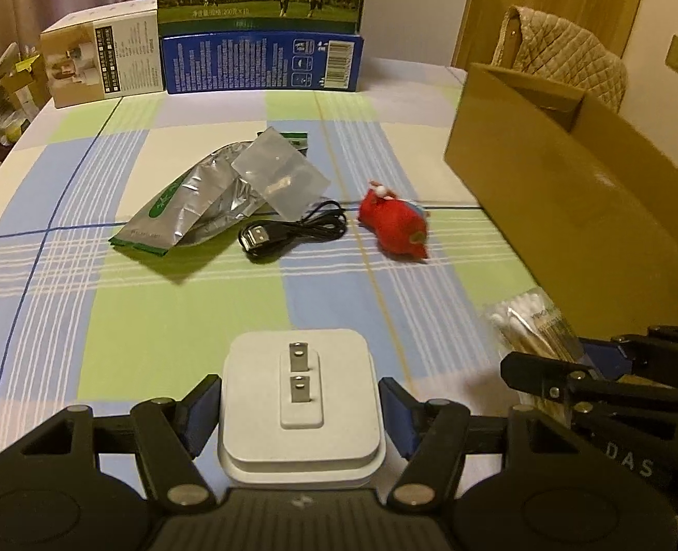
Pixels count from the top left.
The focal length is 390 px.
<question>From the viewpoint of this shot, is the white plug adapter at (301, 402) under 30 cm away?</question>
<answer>Yes</answer>
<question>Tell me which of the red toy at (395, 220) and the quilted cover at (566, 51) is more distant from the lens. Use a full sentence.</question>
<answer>Of the pair the red toy at (395, 220) and the quilted cover at (566, 51), the one farther out is the quilted cover.</answer>
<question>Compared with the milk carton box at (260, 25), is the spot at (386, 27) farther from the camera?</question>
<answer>Yes</answer>
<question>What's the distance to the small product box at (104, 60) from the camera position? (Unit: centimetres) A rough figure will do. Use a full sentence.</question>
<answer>In camera coordinates, the small product box at (104, 60) has a depth of 41 cm.</answer>
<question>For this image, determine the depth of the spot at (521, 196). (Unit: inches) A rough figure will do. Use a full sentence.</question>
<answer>The distance from the camera to the spot at (521, 196) is 13 in.</answer>
